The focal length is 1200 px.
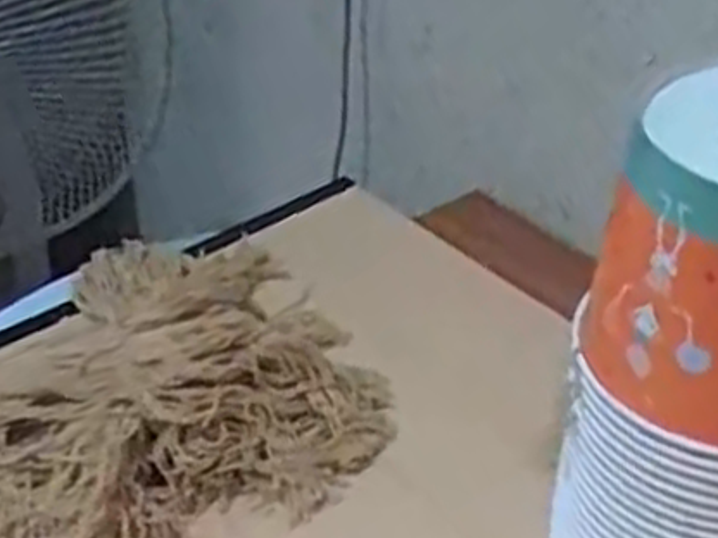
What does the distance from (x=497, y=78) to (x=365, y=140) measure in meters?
0.208

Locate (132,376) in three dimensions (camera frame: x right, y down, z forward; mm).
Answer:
(-135, 65, 719)

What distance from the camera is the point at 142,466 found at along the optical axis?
2.324 ft

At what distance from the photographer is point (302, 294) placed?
0.915m

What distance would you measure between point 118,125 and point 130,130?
0.049m

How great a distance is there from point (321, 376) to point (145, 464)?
0.435 ft

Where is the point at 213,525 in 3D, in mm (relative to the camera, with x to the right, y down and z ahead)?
(-87, 153, 715)

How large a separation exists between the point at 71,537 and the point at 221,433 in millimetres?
115

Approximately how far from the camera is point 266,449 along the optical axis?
0.739m

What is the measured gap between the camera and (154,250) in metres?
0.933

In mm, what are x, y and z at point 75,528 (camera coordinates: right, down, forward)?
(-154, 141, 654)

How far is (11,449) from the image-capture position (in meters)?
0.700

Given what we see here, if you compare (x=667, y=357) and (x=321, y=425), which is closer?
(x=667, y=357)

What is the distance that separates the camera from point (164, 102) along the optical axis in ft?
5.691

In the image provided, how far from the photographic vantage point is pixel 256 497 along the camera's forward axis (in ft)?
2.405

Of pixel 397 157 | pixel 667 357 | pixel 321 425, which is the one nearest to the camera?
pixel 667 357

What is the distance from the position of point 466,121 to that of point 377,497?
46.7 centimetres

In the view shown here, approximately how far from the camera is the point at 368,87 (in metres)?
1.246

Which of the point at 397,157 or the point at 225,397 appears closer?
the point at 225,397

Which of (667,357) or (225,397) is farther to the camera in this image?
(225,397)

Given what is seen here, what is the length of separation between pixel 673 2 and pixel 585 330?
37.9cm

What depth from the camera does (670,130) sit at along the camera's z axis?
0.547 meters

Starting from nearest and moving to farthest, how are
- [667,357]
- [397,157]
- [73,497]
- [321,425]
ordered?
[667,357] < [73,497] < [321,425] < [397,157]
